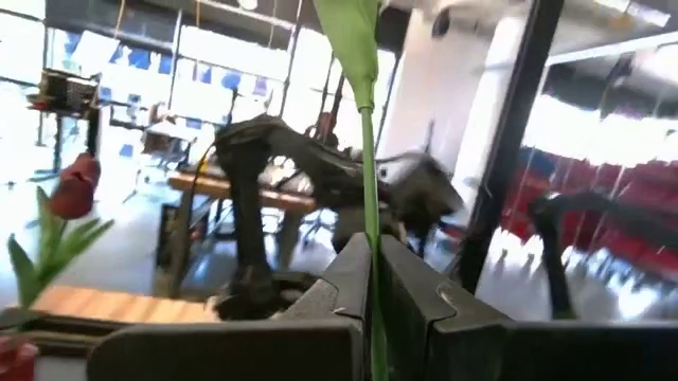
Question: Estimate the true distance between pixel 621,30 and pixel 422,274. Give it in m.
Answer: 4.53 m

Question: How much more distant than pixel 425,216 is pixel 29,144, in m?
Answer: 3.25 m

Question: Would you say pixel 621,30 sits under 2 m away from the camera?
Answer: No

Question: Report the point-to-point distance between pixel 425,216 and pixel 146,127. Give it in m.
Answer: 4.05 m

